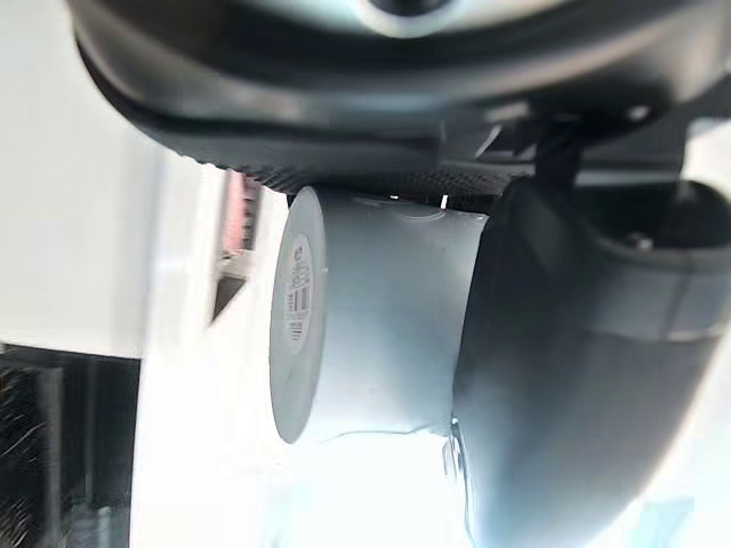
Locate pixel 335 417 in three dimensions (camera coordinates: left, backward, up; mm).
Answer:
(10, -74, -27)

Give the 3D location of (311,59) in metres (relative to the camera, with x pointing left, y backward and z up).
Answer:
(0.009, -0.045, 0.031)

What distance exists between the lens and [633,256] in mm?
43

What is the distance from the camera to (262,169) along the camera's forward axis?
0.246 feet

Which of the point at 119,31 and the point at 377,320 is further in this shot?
the point at 377,320

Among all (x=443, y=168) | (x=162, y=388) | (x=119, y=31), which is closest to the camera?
(x=119, y=31)

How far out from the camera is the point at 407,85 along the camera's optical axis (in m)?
0.046

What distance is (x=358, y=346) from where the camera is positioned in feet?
0.242

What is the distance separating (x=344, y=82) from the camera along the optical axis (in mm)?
47

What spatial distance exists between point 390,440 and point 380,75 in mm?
71

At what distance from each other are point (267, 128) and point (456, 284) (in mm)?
52

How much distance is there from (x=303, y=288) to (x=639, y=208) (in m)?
0.069

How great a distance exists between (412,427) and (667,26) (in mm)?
77

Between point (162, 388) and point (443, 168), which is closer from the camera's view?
point (443, 168)

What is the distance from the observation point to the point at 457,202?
0.107 meters

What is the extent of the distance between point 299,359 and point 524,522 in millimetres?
58

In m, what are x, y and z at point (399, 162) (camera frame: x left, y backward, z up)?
(-0.003, -0.064, 0.025)

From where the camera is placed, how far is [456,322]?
79mm

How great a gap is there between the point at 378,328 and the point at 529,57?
53 millimetres

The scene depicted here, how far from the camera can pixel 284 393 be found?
9.1cm

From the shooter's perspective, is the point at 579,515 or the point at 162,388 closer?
the point at 579,515

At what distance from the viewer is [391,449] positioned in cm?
7.9

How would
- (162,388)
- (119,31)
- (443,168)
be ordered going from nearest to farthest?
(119,31) → (443,168) → (162,388)
